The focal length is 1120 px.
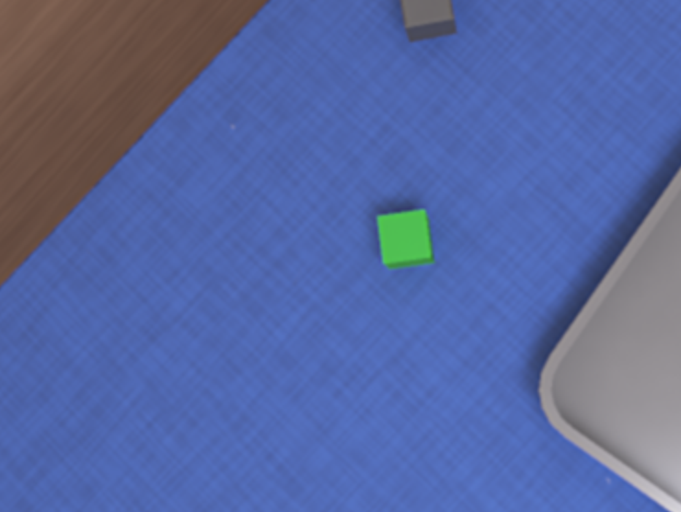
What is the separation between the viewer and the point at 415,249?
504 mm

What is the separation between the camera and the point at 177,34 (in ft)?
3.83

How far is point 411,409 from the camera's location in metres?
0.52

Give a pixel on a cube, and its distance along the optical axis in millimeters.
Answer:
(427, 6), 516 millimeters

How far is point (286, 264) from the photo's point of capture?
535 millimetres

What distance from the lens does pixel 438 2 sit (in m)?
0.52

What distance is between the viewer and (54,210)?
1.25 metres

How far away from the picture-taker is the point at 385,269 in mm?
527
